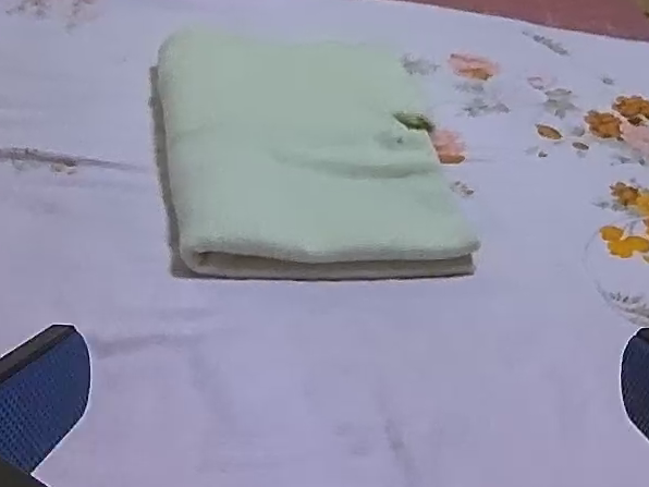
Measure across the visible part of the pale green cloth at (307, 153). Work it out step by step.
Real size ≈ 22.3 cm
Opposite edges: (166, 153), (435, 153)
Size in pixels = 435 − 166 = 269 px
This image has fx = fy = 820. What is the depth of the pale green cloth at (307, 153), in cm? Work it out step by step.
Distance = focal length × real size ÷ size in pixels = 820 × 22.3 ÷ 269 = 68.0 cm
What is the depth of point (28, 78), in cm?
70.4
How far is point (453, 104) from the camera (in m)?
0.820
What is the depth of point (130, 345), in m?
0.465
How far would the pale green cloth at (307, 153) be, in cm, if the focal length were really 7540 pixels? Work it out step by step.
Distance = focal length × real size ÷ size in pixels = 7540 × 22.3 ÷ 269 = 625.1 cm
